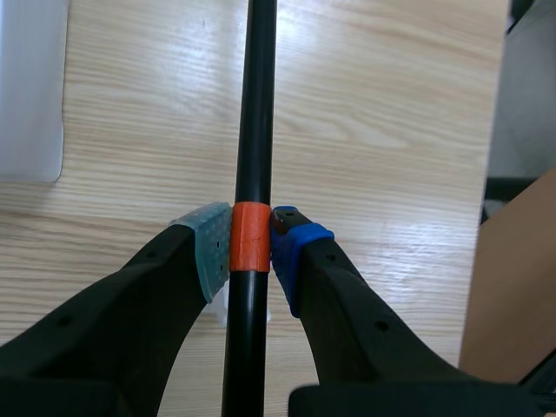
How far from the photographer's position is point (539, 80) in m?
1.204

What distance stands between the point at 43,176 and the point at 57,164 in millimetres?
11

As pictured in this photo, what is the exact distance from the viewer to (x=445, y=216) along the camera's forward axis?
30.3 cm

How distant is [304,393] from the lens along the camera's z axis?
43 millimetres

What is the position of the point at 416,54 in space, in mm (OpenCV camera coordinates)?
(113, -129, 285)

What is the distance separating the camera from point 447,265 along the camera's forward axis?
309 millimetres

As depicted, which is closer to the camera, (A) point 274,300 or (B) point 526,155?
(A) point 274,300

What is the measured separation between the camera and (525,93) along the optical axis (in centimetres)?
119.1

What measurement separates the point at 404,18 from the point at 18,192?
31.4cm

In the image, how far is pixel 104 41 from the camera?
0.220 m

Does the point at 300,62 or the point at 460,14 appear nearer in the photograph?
the point at 300,62

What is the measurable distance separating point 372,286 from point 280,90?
176 millimetres

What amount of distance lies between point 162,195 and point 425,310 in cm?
24.5

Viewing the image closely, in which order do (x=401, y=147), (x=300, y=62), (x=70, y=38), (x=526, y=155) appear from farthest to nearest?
(x=526, y=155), (x=401, y=147), (x=300, y=62), (x=70, y=38)

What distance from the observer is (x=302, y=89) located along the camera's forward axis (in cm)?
26.0

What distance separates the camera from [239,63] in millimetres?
245

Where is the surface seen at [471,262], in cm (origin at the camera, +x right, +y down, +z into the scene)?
(17.7, 5.3, 31.7)

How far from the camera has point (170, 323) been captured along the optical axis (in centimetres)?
8.4

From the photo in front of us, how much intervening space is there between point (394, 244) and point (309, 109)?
134 millimetres

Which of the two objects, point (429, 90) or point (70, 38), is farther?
point (429, 90)

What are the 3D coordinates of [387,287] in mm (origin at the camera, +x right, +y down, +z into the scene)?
(89, 69, 291)

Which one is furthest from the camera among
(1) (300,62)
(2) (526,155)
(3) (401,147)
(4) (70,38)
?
(2) (526,155)

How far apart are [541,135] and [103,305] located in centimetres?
154.0
